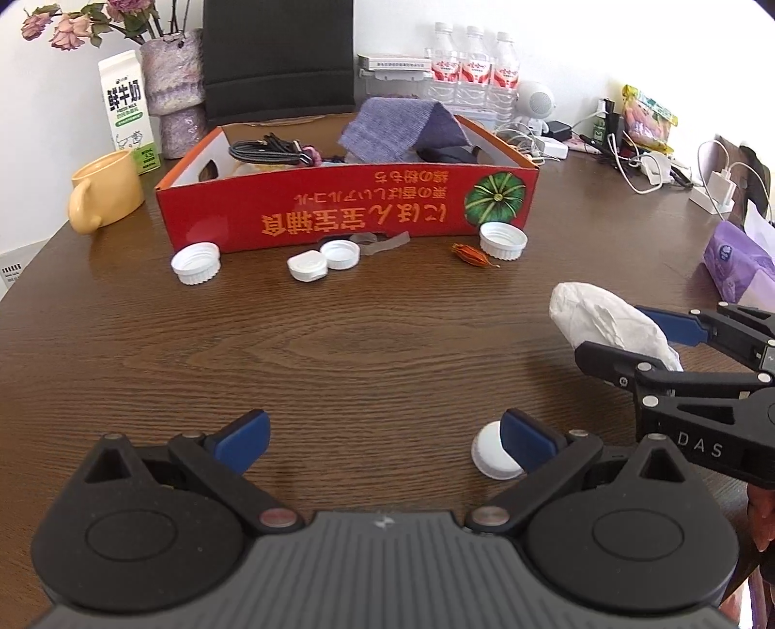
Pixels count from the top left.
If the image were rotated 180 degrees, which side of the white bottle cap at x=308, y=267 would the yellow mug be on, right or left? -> right
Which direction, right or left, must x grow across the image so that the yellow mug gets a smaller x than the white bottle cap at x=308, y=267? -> right
